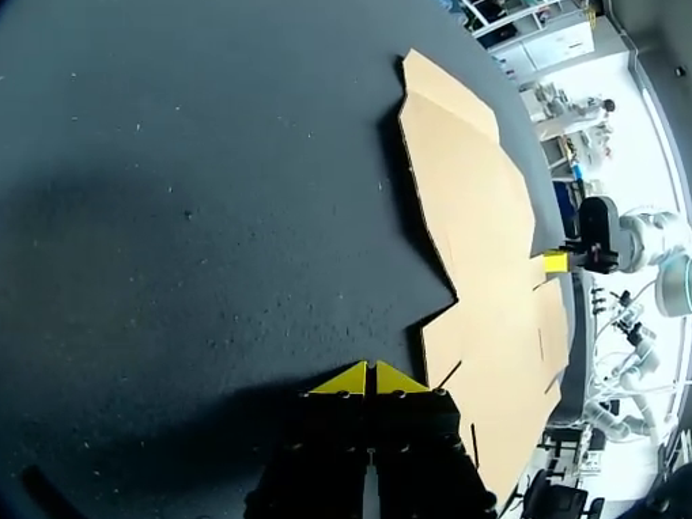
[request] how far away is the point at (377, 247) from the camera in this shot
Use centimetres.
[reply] Roughly 12.3cm.
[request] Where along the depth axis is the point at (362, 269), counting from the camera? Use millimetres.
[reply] That's 116mm.
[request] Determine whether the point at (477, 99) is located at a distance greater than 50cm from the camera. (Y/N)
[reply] N
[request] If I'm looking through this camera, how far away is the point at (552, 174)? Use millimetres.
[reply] About 3250mm.
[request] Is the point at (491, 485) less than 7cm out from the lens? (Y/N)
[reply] N
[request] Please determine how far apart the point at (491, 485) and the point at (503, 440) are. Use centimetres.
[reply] The distance is about 4.2cm.
